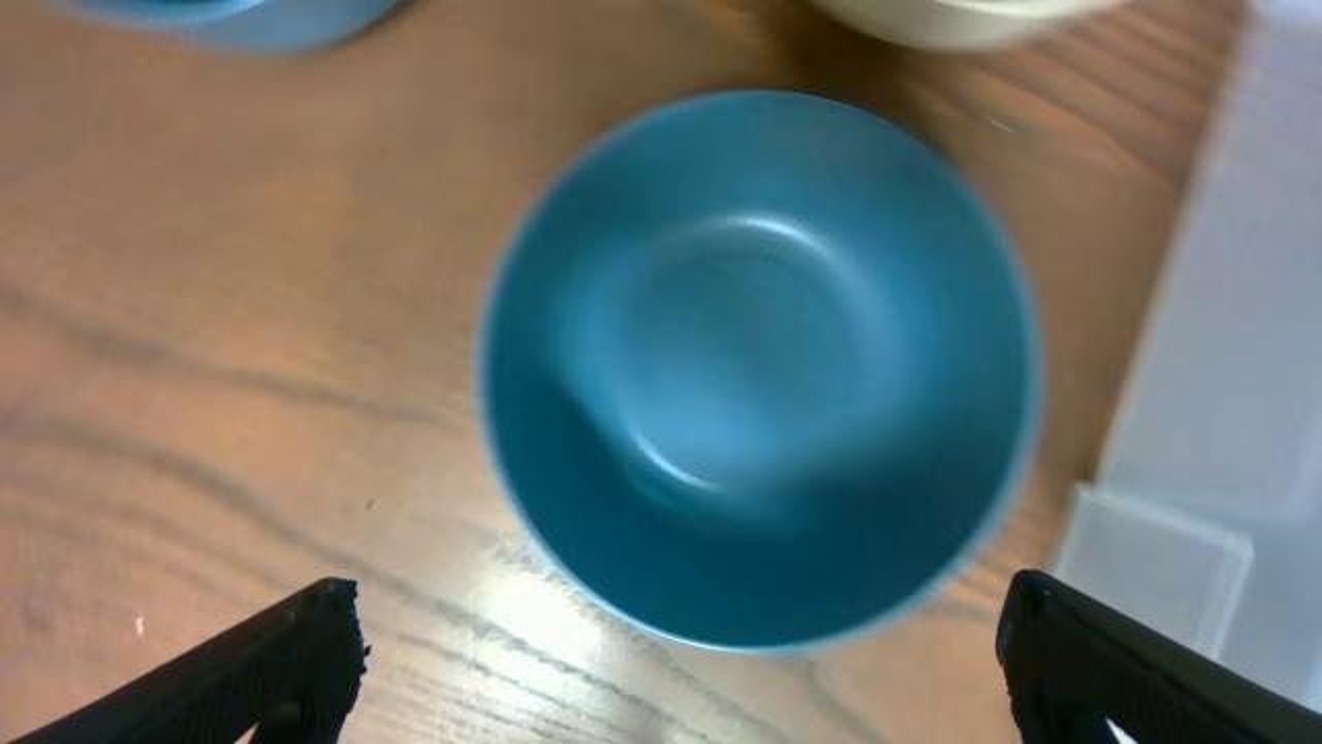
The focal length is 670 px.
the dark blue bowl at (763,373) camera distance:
26.0 centimetres
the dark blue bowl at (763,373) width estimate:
16.6 centimetres
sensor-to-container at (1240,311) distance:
26.1 centimetres
